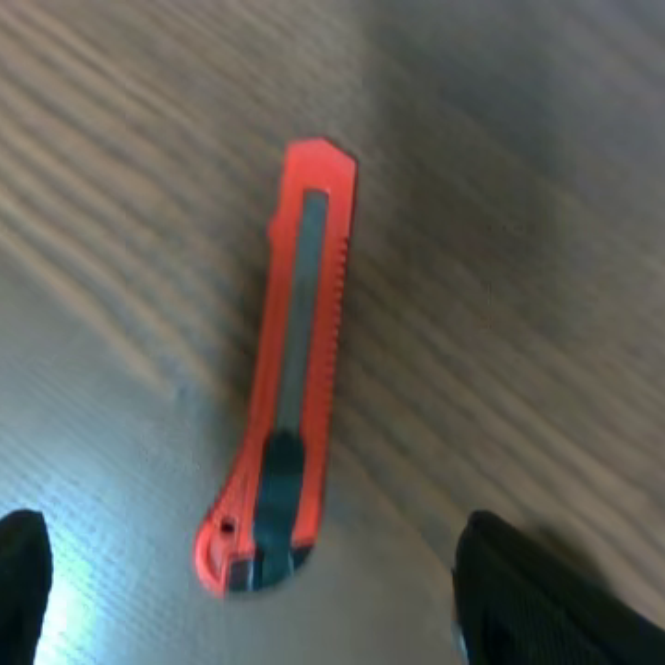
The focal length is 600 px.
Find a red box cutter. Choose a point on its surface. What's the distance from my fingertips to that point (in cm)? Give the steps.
Where the fingertips would meet: pixel (243, 546), depth: about 9.5 cm
Red box cutter: pixel (257, 532), depth: about 18.1 cm
Ahead = object depth - fingertip depth = 18.1 - 9.5 = 8.6 cm
Right of the fingertips: about 0.4 cm
Down from the fingertips: about 2.6 cm
Straight-line distance = sqrt(ahead^2 + right^2 + down^2) = sqrt(8.6^2 + 0.4^2 + 2.6^2) = 9.0 cm
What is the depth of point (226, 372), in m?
0.197
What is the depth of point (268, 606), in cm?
19.2
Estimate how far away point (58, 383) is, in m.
0.195
